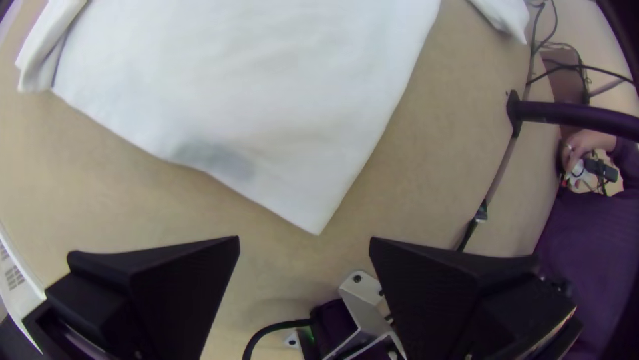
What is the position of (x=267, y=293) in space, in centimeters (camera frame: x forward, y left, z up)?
(18.3, 3.2, -9.5)

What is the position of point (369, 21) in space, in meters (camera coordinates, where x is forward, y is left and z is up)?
(0.151, -0.055, 0.137)

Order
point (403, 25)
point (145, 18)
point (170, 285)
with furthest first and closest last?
1. point (403, 25)
2. point (145, 18)
3. point (170, 285)

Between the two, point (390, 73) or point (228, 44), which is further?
point (390, 73)

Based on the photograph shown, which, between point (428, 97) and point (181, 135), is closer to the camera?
point (181, 135)

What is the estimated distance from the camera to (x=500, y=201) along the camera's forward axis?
0.231 m

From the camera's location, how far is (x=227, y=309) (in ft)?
0.589

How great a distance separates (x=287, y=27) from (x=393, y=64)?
3.61 inches

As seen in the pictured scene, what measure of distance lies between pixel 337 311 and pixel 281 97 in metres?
0.183

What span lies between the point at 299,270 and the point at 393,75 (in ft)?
0.597

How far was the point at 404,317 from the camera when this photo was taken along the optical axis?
0.247 feet

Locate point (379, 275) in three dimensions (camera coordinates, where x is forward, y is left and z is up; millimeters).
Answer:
(101, -37, -44)

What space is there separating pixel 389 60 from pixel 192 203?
7.60 inches

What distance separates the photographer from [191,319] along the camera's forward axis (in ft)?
0.204

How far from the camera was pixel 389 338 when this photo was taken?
0.488ft

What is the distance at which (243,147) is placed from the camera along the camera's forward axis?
0.156 m

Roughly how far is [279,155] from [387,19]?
6.03 inches

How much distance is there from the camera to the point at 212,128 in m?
0.148

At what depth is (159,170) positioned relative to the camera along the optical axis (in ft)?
0.478

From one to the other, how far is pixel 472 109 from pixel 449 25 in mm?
98

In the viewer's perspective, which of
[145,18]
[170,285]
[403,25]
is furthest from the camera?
[403,25]

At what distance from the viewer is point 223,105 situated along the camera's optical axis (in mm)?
146
